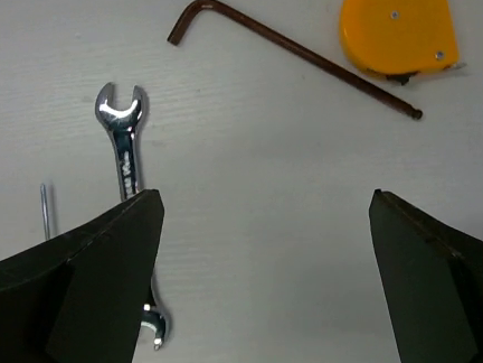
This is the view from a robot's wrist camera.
Looking at the silver wrench at (122, 123), you'd find the gripper off to the right in this shot.
The silver wrench at (122, 123) is the target; the vertical direction the thin dark hex key at (201, 5) needs to travel in the image is down.
Taking the silver wrench at (122, 123) as reference, the thin dark hex key at (201, 5) appears on the right side in the photo.
